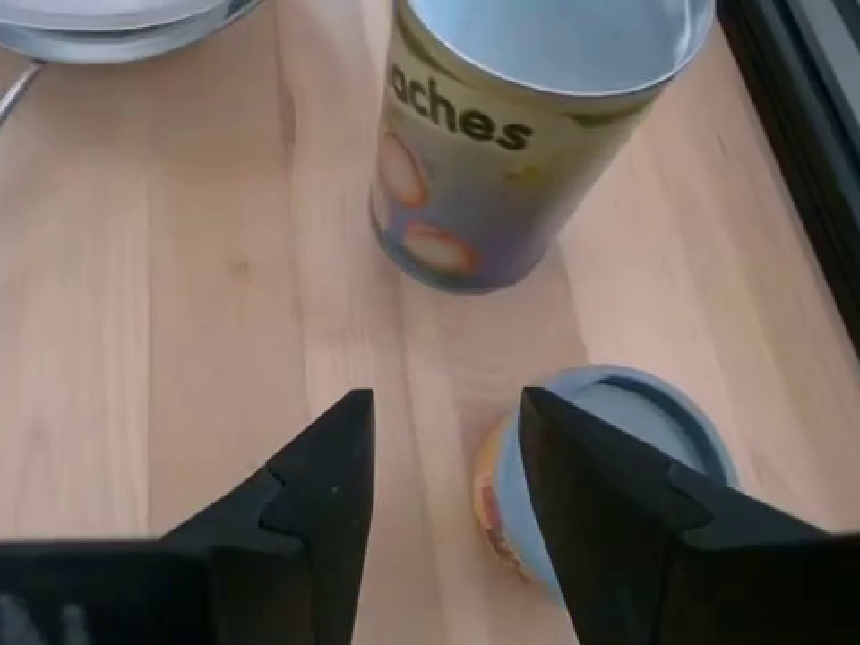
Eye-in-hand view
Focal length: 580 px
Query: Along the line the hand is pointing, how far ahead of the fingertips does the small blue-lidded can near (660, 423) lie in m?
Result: 0.046 m
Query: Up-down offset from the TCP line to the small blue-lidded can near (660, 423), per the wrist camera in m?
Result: 0.028 m down
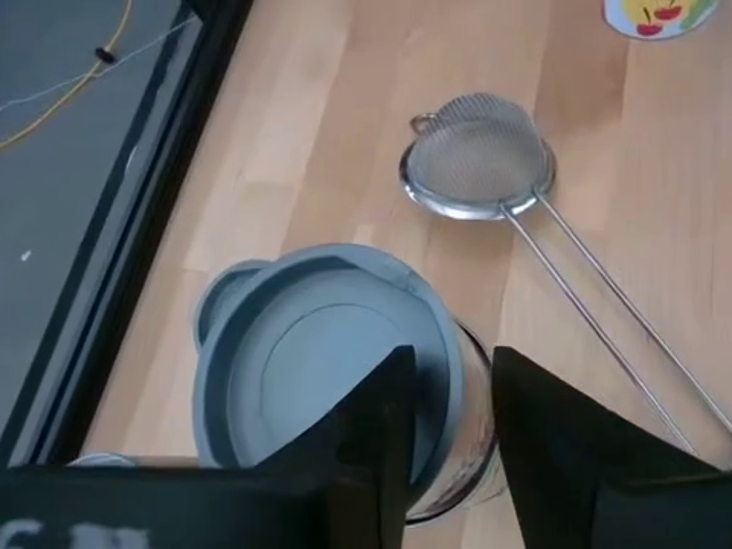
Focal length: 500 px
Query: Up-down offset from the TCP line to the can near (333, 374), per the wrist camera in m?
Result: 0.005 m down
